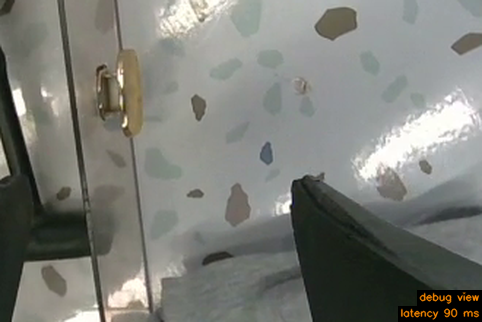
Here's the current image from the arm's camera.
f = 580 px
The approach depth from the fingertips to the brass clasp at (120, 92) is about 8.8 centimetres.
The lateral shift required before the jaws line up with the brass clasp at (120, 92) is 1.8 centimetres left.
